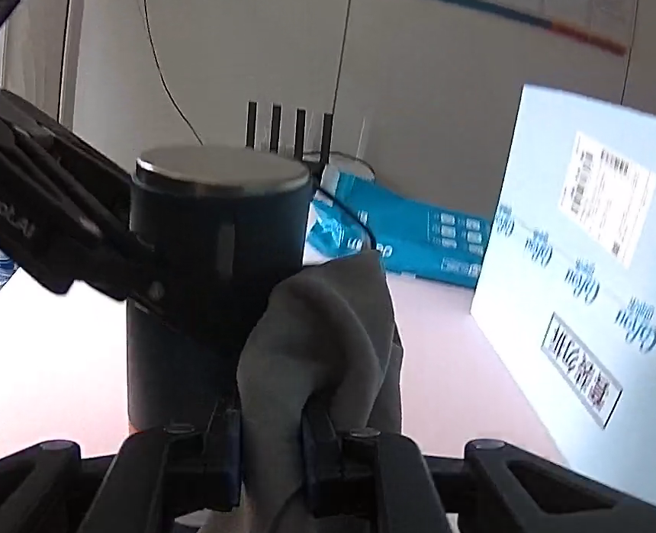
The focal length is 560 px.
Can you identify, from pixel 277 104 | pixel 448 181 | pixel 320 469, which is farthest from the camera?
pixel 448 181

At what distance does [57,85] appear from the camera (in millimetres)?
1311

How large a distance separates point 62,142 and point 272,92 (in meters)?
1.693

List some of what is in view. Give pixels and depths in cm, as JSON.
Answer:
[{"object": "grey cloth", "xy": [325, 340], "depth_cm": 13.8}]

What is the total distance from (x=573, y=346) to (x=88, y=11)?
1.747 metres

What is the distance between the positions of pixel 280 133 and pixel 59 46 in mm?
799

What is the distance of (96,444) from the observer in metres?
0.353

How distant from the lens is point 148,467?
0.269 ft

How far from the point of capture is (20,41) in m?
1.175

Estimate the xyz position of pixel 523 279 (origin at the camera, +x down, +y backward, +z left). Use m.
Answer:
(0.013, -0.558, -0.201)

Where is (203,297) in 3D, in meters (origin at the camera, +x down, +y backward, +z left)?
(0.009, -0.171, 0.038)

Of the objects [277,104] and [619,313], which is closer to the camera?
[619,313]

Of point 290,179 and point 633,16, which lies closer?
point 290,179

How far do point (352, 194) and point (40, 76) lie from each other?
0.963 meters

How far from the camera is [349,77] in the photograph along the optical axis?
6.081 feet

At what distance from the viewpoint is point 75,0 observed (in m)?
1.243

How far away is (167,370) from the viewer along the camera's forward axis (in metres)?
0.187

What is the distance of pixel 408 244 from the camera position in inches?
29.52
